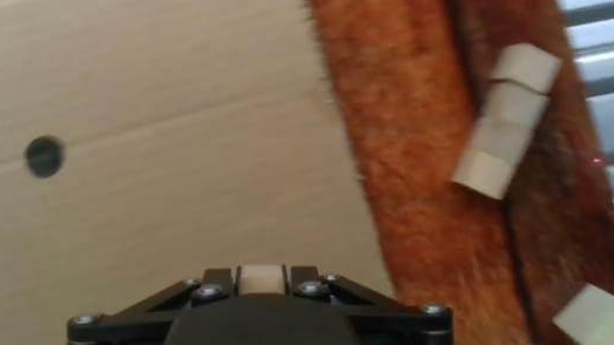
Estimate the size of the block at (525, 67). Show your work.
Actual span ≈ 2.8 cm
Opposite edges: (500, 57), (553, 79)
Apparent span = √((553 - 500)² + (79 - 57)²) = 57 px
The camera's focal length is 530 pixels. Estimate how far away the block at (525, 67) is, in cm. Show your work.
Distance from the camera = focal length · actual span / apparent span = 530 · 2.8 / 57 = 26.0 cm
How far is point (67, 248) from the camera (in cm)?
28.2
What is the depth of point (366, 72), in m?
0.29
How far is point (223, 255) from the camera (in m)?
0.28
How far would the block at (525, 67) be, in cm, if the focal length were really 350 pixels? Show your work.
Distance from the camera = focal length · actual span / apparent span = 350 · 2.8 / 57 = 17.2 cm
